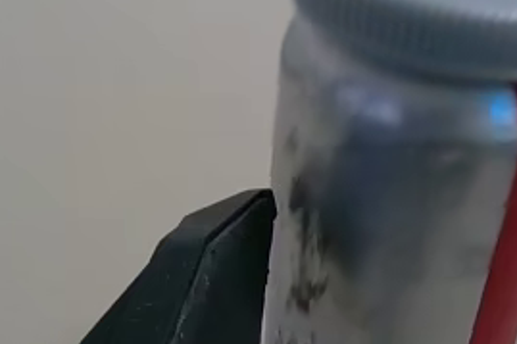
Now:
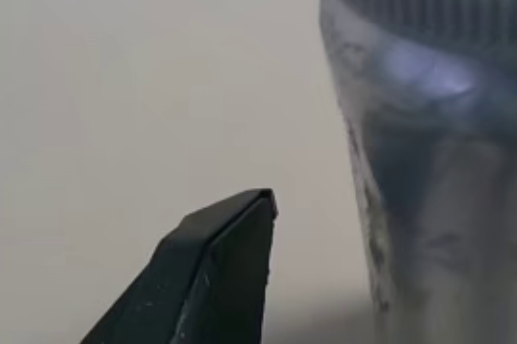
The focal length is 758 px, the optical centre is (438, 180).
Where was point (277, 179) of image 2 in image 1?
hidden
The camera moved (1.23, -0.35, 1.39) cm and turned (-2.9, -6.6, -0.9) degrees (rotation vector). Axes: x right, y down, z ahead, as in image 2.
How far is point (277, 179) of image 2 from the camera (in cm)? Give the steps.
Match in image 1: hidden, so can't triangulate
Depth ≈ 21.3 cm
